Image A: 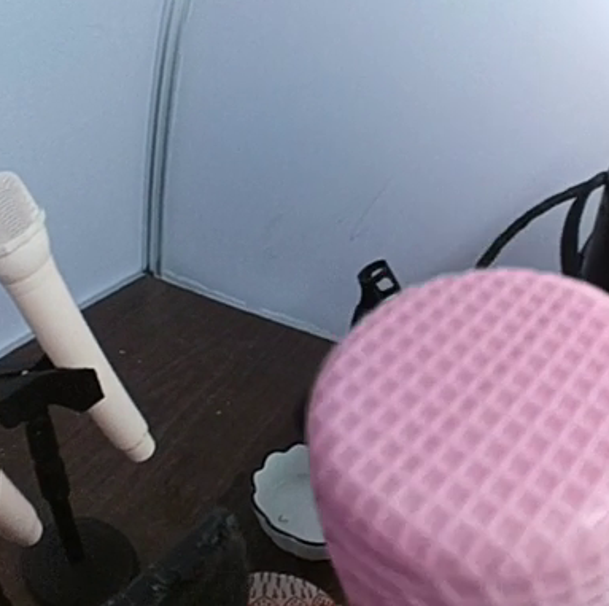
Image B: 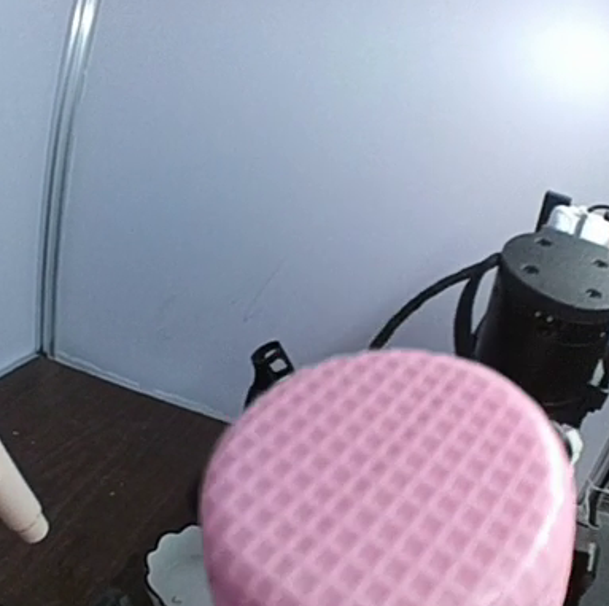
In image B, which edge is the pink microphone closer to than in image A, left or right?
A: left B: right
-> A: left
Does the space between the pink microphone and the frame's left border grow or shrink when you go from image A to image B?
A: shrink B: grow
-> A: shrink
